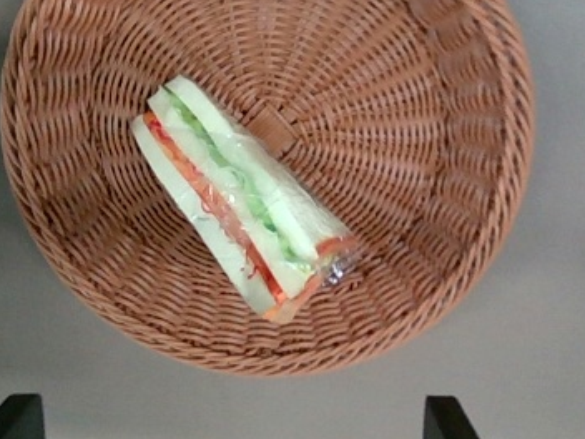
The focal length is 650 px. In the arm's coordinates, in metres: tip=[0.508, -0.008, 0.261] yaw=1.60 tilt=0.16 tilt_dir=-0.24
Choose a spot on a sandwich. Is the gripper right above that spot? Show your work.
Sandwich: pixel (243, 198)
Going straight down, the gripper lands at: (274, 197)
Gap right in the image ≈ -0.016 m
Gap up in the image ≈ -0.002 m
Image right, in the arm's axes = (cos(yaw), sin(yaw)) = (cos(1.60), sin(1.60)) = (-0.029, 1.000)
Image up, in the arm's axes = (-sin(yaw), cos(yaw)) = (-1.000, -0.029)
Move = gap right * image right + gap up * image up = -0.016 * (-0.029, 1.000) + (-0.002) * (-1.000, -0.029) = (0.002, -0.016) m
Goal = tip + move = (0.508, -0.008) + (0.002, -0.016) = (0.510, -0.024) m
Distance to move = sqrt(0.002^2 + (-0.016)^2) = 0.016 m
Lined up (within 0.02 m)? 0.016 < 0.02, so yes
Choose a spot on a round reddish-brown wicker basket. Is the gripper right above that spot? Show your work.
Round reddish-brown wicker basket: pixel (416, 7)
Going straight down, the gripper lands at: (274, 197)
Gap right in the image ≈ 0.077 m
Gap up in the image ≈ 0.088 m
Image right, in the arm's axes = (cos(yaw), sin(yaw)) = (cos(1.60), sin(1.60)) = (-0.029, 1.000)
Image up, in the arm's axes = (-sin(yaw), cos(yaw)) = (-1.000, -0.029)
Move = gap right * image right + gap up * image up = 0.077 * (-0.029, 1.000) + 0.088 * (-1.000, -0.029) = (-0.090, 0.074) m
Goal = tip + move = (0.508, -0.008) + (-0.090, 0.074) = (0.418, 0.066) m
Distance to move = sqrt((-0.090)^2 + 0.074^2) = 0.117 m
Lined up (within 0.02 m)? 0.117 >= 0.02, so no
